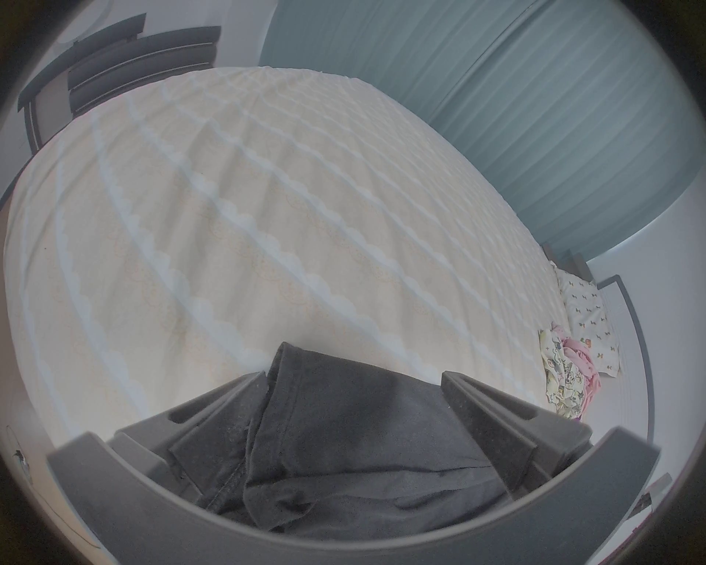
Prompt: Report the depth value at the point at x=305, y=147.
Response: The point at x=305, y=147 sits about 23.6 cm away.

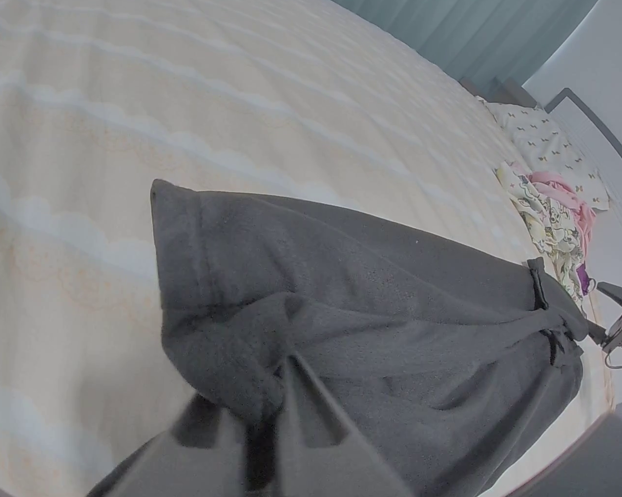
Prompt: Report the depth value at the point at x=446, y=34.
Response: The point at x=446, y=34 sits about 108.2 cm away.

